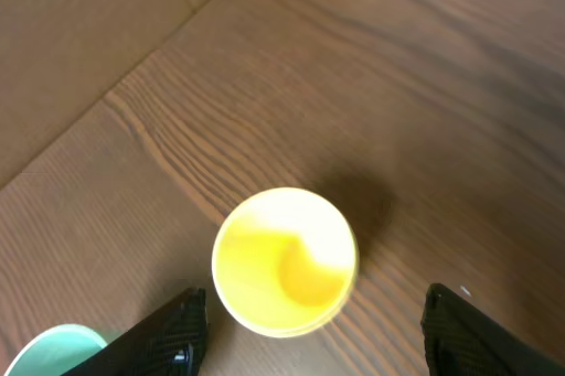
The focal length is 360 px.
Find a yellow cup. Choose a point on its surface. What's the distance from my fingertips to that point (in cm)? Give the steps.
Where the fingertips would meet: at (303, 305), depth ~ 9.5 cm
Yellow cup: at (286, 253), depth ~ 26.6 cm
Ahead = object depth - fingertip depth = 26.6 - 9.5 = 17.1 cm
Right of the fingertips ~ -1.4 cm
Down from the fingertips ~ 2.2 cm
Total distance = sqrt(ahead**2 + right**2 + down**2) = sqrt(17.1**2 + (-1.4)**2 + 2.2**2) = 17.3 cm
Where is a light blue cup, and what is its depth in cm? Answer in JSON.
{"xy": [67, 343], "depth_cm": 20.8}
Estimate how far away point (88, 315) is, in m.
0.285
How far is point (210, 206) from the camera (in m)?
0.297
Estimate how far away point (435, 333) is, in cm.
8.6
